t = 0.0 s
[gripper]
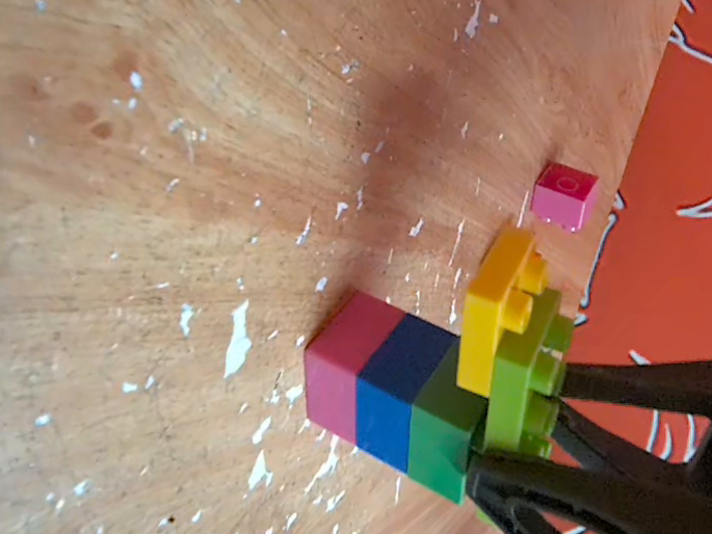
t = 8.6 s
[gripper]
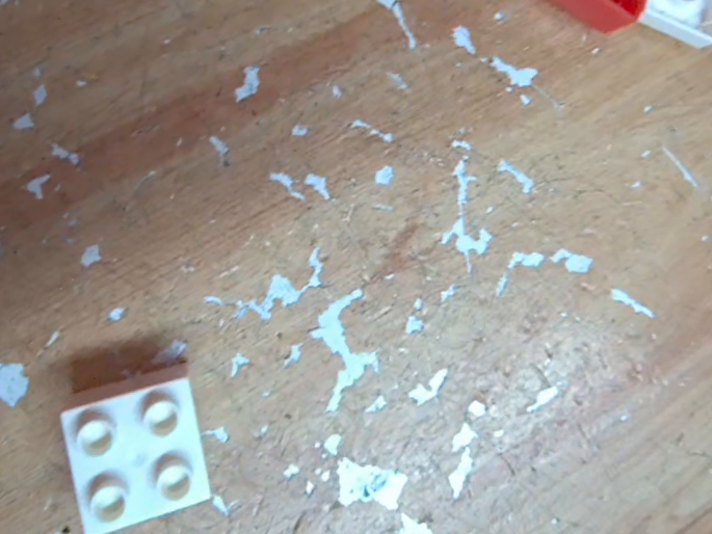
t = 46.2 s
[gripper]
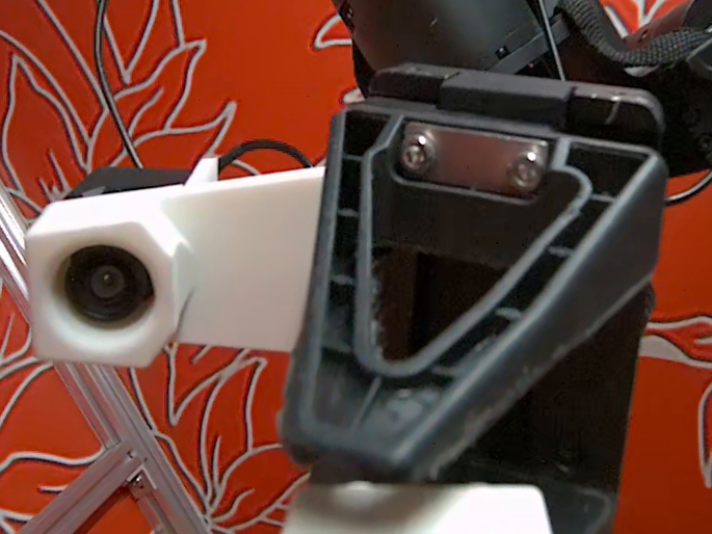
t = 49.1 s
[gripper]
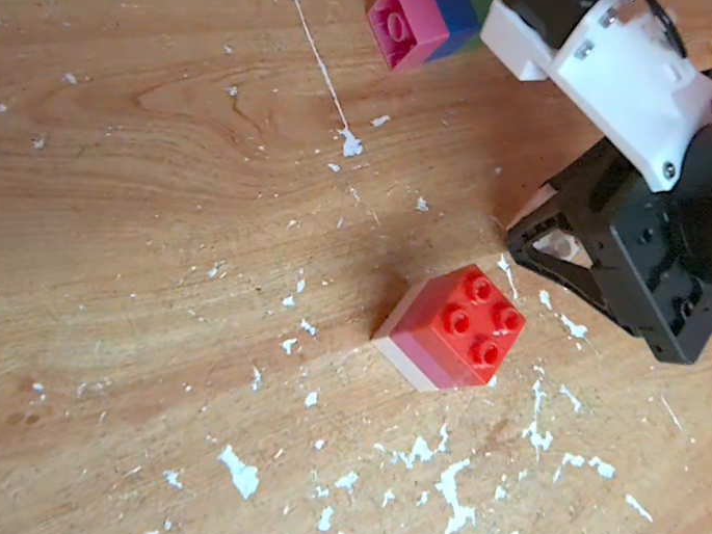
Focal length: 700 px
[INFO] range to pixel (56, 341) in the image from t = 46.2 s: 185 mm
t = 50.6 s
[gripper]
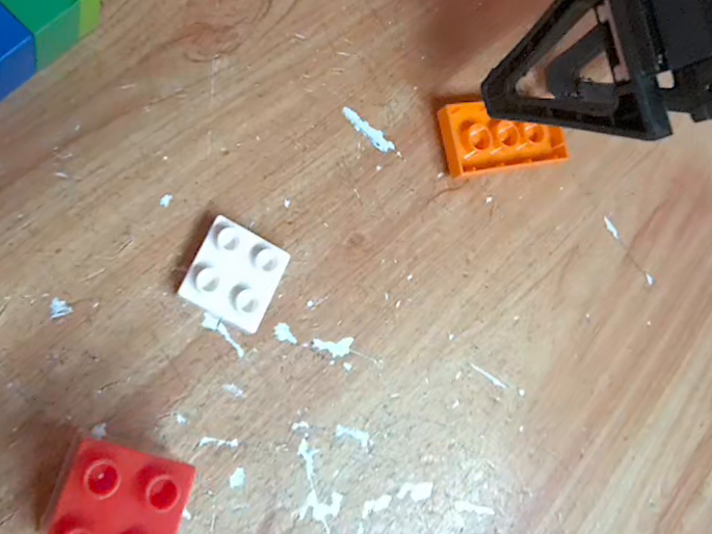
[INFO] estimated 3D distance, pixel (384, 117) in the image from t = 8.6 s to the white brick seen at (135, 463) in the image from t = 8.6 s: 116 mm
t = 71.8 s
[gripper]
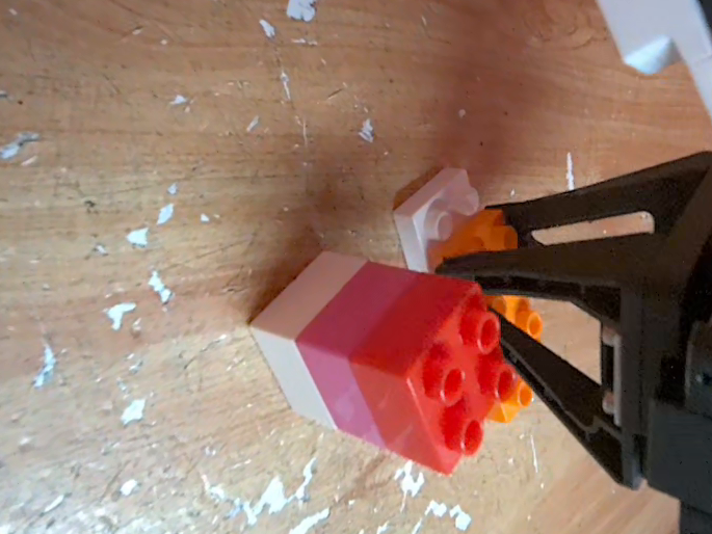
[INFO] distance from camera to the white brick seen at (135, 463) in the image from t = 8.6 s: 192 mm
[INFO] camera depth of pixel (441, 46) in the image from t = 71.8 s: 238 mm
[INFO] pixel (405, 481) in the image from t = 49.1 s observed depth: 308 mm
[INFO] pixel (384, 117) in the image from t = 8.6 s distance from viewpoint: 221 mm
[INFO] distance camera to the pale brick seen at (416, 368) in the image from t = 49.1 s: 300 mm
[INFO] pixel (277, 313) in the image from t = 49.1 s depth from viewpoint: 299 mm
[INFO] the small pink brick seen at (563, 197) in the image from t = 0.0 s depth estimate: 402 mm
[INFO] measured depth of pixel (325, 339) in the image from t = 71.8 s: 177 mm
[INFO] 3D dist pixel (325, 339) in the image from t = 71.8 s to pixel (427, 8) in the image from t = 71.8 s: 116 mm
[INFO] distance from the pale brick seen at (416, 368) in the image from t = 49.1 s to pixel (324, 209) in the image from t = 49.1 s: 77 mm
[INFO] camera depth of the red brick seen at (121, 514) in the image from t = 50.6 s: 199 mm
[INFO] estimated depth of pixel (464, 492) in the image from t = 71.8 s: 281 mm
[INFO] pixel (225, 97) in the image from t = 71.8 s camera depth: 179 mm
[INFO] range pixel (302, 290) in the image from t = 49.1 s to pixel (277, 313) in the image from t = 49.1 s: 15 mm
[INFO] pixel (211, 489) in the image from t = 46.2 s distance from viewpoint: 829 mm
